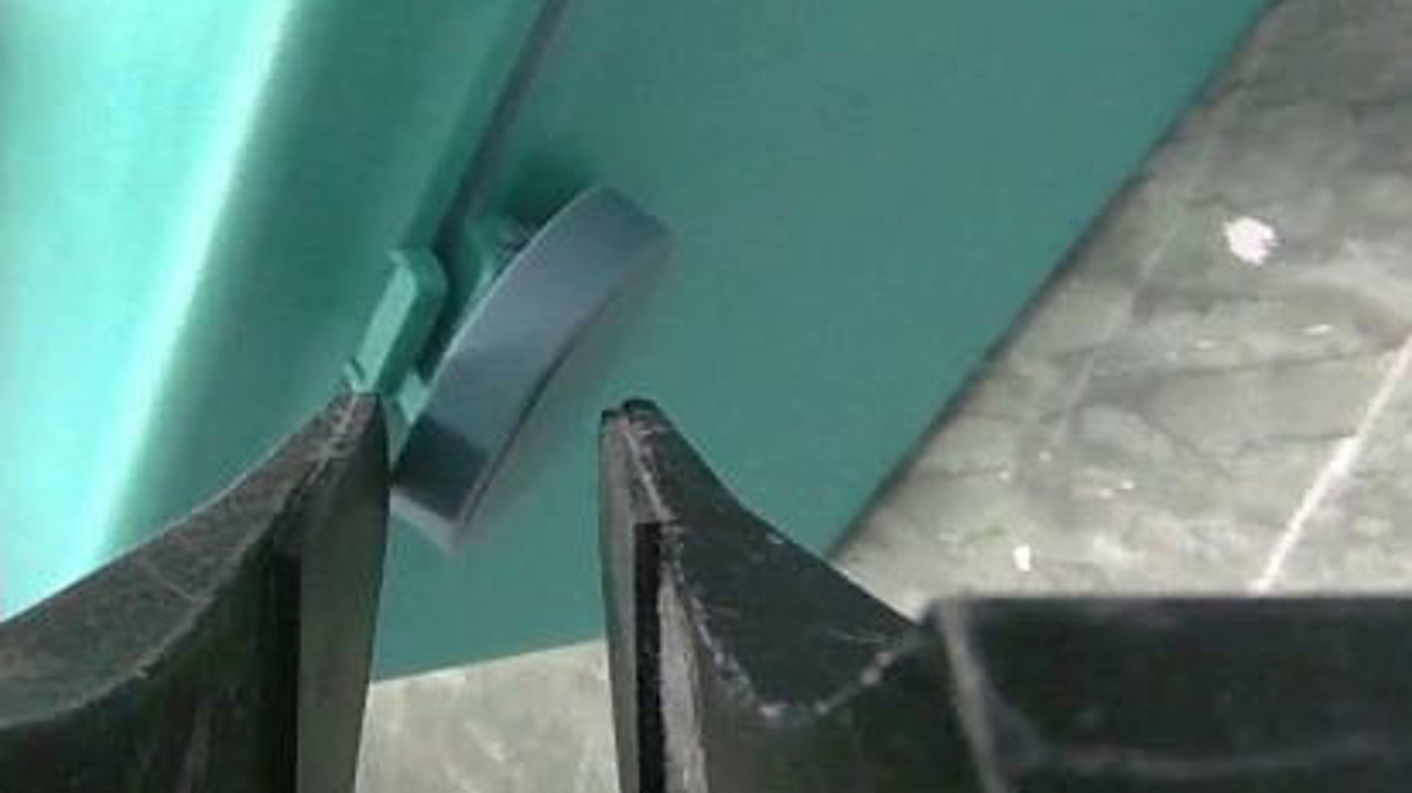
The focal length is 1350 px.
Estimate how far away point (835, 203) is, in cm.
17.9
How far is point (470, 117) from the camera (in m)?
0.139
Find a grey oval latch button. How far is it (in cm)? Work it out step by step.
Position in the image: (538, 329)
Opposite edges: (422, 530), (638, 206)
Span in pixels = √((638 - 422)² + (530 - 206)²) = 389 px
True span ≈ 4.2 cm
Depth = focal length · true span / span in pixels = 1350 · 4.2 / 389 = 14.6 cm
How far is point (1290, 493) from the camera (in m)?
0.197
